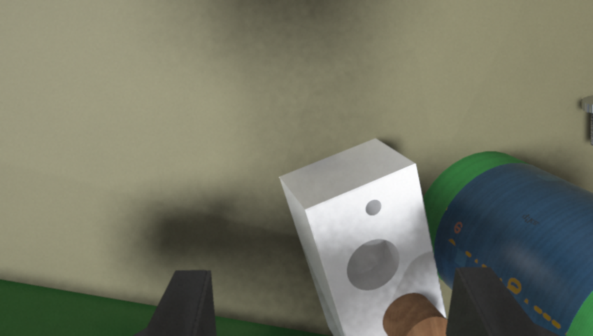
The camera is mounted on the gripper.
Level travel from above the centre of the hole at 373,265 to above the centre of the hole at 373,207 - 2.1 centimetres
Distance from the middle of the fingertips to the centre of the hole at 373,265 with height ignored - 3.3 centimetres
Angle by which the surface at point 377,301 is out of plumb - 90 degrees
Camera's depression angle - 64 degrees
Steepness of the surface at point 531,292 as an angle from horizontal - 90 degrees
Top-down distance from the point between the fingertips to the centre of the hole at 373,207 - 2.8 centimetres
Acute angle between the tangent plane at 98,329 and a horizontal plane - 90 degrees
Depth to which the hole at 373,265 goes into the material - 1.1 centimetres
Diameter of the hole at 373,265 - 1.9 centimetres
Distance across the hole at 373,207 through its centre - 0.6 centimetres
